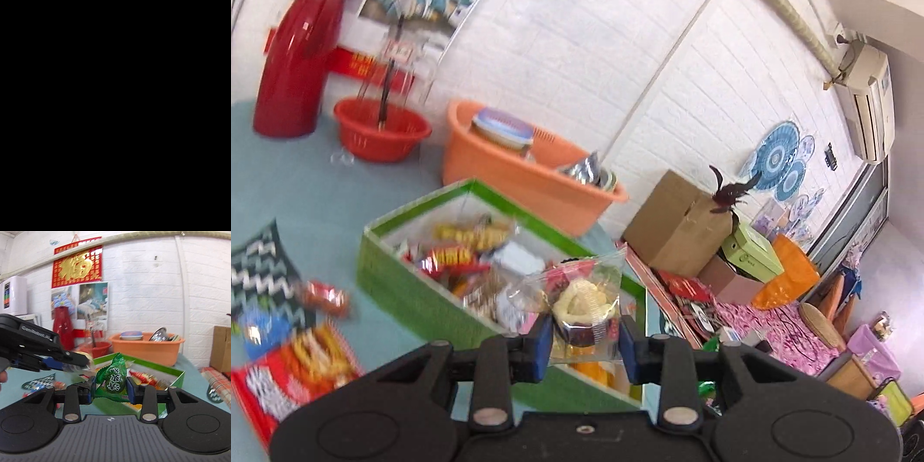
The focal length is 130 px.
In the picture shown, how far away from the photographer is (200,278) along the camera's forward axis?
597 mm

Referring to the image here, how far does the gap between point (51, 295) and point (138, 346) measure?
681mm

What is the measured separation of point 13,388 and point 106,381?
432mm

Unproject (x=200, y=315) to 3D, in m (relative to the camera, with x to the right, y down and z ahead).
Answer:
(0.503, -0.184, 0.652)

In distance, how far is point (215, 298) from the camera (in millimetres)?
603

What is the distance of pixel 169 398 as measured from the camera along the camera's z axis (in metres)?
0.08

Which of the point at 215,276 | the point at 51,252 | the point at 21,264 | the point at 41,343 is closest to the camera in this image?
the point at 41,343

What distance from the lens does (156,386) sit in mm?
300

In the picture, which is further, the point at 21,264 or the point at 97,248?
the point at 21,264

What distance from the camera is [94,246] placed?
649 millimetres

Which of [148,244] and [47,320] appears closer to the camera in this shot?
[148,244]

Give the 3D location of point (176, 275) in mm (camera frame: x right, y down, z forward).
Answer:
(354, -410, 629)

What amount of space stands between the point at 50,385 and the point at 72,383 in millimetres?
80

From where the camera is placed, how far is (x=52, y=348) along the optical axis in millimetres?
136

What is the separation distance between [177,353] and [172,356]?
31 mm

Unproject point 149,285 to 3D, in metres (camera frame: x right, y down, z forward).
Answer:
(0.195, -0.343, 0.676)

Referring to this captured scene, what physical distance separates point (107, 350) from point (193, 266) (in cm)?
72.6

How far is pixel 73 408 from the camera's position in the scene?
0.06 meters

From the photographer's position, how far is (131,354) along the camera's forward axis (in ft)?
1.71

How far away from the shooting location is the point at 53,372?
506mm

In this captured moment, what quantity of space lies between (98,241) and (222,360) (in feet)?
3.25

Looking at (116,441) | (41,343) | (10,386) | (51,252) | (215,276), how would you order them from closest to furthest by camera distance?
(116,441) → (41,343) → (10,386) → (215,276) → (51,252)

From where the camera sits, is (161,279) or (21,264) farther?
(21,264)
